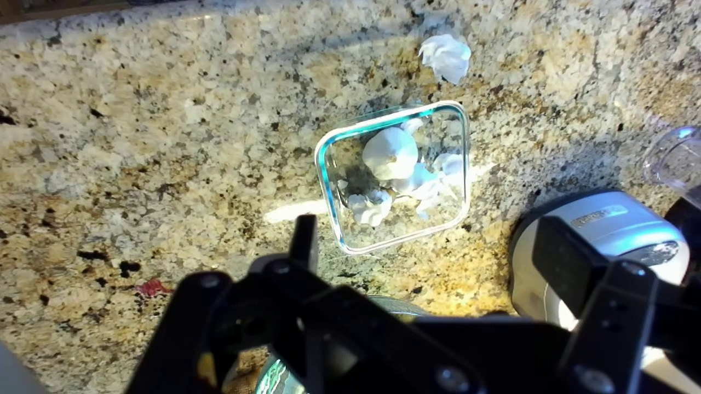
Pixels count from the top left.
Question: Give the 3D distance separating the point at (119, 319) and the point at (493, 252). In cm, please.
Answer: My estimate is 54.0 cm.

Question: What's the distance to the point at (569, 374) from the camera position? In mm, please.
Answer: That's 72 mm.

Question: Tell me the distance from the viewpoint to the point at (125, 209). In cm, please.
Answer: The camera is 44.4 cm from the point at (125, 209).

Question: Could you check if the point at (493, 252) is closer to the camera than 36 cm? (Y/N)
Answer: N.

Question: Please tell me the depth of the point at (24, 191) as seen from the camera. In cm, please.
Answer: It's about 40.8 cm away.

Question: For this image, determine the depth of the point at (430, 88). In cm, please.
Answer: Looks like 45.3 cm.

